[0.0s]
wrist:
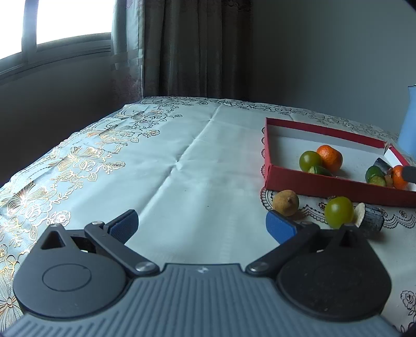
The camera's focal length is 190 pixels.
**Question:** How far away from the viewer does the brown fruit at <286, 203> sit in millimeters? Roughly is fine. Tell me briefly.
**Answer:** Its depth is about 177 mm.

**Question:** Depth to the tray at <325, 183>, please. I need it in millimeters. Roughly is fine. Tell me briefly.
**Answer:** The tray at <325, 183> sits about 195 mm away.

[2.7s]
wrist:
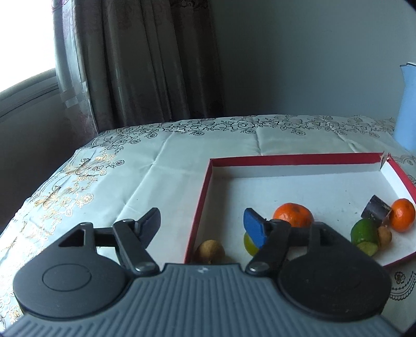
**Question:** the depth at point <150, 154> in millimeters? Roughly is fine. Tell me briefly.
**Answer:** I'd say 398 mm.

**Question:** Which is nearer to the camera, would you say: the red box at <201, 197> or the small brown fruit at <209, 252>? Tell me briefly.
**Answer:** Pretty sure it's the small brown fruit.

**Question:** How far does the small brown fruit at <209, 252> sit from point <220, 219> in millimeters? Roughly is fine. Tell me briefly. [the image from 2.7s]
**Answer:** I get 65 mm.

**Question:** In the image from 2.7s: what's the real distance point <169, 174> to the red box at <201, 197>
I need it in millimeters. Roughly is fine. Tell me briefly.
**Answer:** Straight line: 120 mm.

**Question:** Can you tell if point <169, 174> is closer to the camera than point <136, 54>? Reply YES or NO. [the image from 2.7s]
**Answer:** YES

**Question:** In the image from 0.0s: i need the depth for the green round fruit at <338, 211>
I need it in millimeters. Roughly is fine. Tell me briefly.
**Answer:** The camera is 157 mm from the green round fruit at <338, 211>.

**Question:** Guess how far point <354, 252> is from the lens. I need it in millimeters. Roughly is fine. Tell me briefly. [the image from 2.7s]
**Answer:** It's about 53 mm away.

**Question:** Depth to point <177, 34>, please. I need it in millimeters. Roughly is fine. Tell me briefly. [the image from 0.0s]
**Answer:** Point <177, 34> sits about 634 mm away.

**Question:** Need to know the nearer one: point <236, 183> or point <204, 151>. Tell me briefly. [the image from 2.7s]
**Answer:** Point <236, 183> is closer to the camera.

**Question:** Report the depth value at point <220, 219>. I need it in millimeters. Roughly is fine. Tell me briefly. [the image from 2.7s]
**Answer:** Roughly 228 mm from the viewpoint.

